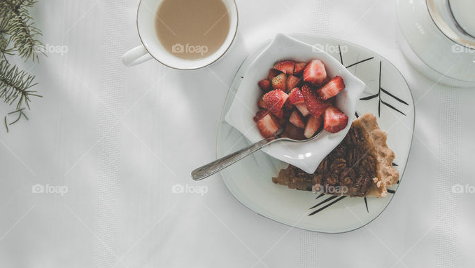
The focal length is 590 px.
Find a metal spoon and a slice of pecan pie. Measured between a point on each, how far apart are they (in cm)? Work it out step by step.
Metal spoon: pixel (239, 156), depth ~ 53.7 cm
Slice of pecan pie: pixel (349, 165), depth ~ 57.4 cm
Difference across the image ~ 10.4 cm
Depth difference = 57.4 - 53.7 = 3.7 cm
Straight-line distance = sqrt(difference across the image**2 + depth difference**2) = sqrt(10.4**2 + 3.7**2) = 11.0 cm
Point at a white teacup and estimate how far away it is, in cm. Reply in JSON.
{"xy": [150, 19], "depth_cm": 56.5}
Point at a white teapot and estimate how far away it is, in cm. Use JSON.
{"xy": [474, 4], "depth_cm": 44.3}
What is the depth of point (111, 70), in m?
0.612
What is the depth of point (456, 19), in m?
0.451
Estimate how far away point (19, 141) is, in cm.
61.1
